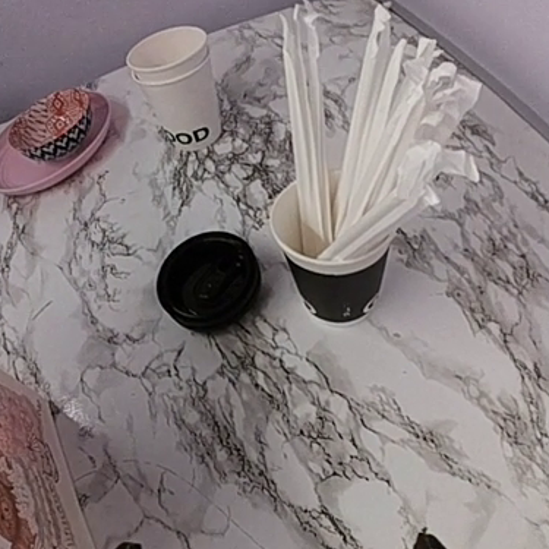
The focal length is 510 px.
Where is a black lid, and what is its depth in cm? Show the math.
Location: (211, 275)
Endpoints: (173, 318), (246, 244)
Apparent size = sqrt((246 - 173)^2 + (318 - 244)^2) = 104 px
True size: about 8.9 cm
Distance from the camera = focal length * true size / apparent size = 510 * 8.9 / 104 = 43.6 cm
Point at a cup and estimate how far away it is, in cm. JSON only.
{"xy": [172, 66], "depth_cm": 45.3}
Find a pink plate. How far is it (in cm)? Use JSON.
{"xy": [9, 173], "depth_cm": 60.6}
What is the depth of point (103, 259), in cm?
50.2
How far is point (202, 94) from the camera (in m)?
0.503
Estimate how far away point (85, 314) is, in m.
0.470
